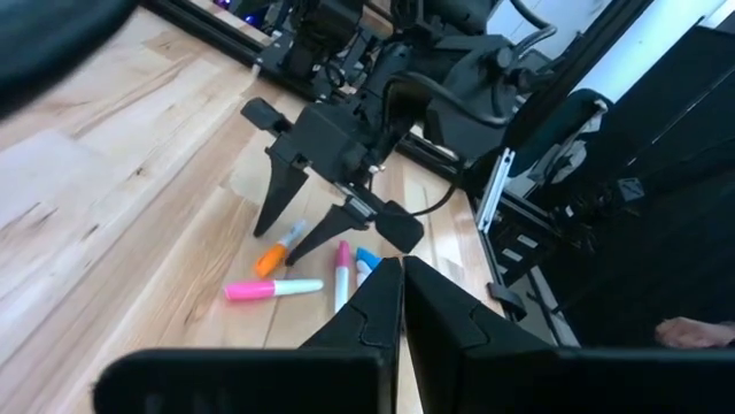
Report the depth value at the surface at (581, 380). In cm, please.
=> Looks like 3.6 centimeters.
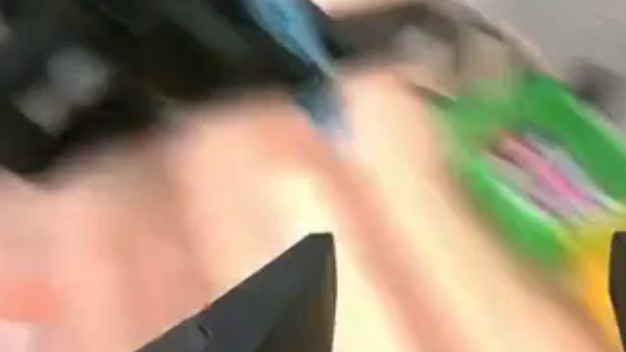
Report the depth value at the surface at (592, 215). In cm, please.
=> Looks like 49.8 centimeters.
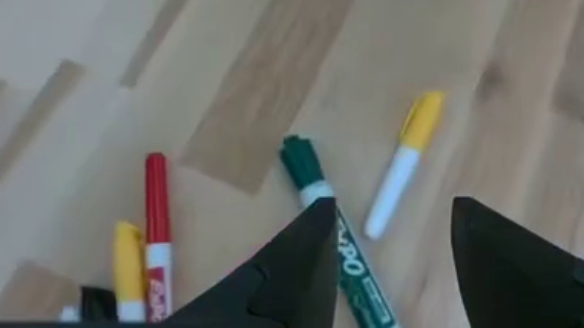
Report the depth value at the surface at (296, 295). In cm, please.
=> Looks like 6.6 centimeters.
